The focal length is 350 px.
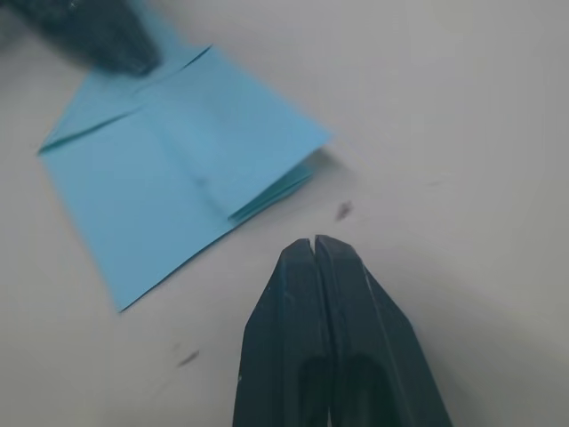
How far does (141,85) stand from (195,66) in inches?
0.97

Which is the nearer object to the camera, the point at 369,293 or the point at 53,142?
the point at 369,293

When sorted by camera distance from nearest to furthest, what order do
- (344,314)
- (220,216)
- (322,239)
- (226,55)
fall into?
(344,314), (322,239), (220,216), (226,55)

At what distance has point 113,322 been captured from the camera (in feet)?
0.35

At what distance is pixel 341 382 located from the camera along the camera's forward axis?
5.9cm

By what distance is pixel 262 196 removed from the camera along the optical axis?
0.12 metres

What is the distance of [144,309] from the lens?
0.11 m

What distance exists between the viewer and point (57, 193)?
0.13 m

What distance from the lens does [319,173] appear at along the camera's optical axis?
0.13m

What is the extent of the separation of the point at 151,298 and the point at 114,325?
0.044 ft

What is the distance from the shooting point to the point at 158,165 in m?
0.13

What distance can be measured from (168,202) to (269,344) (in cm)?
7.6

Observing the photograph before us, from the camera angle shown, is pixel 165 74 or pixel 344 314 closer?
pixel 344 314

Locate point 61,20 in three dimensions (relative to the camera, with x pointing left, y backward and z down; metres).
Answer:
(0.086, -0.132, -0.073)

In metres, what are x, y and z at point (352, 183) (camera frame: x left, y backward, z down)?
(-0.024, -0.124, -0.010)

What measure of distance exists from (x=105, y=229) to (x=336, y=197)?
0.264 feet

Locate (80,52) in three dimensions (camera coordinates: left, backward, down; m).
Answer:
(0.082, -0.138, -0.064)

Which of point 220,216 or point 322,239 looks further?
point 220,216

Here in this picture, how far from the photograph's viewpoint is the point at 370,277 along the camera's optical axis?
0.07 metres

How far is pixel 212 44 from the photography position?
0.16m

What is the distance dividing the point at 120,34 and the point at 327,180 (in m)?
0.10

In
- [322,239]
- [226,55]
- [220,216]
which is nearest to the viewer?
[322,239]

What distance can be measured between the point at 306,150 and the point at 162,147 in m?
0.06
